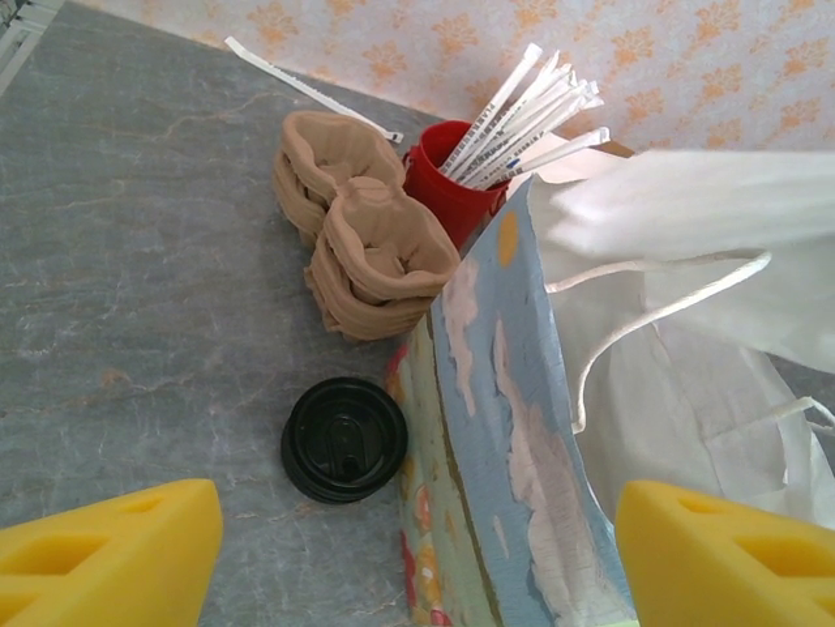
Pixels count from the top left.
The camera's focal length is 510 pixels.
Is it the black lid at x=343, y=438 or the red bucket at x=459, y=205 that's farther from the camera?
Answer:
The red bucket
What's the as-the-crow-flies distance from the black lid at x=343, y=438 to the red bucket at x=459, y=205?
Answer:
24.0cm
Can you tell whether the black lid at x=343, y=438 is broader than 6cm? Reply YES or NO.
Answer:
YES
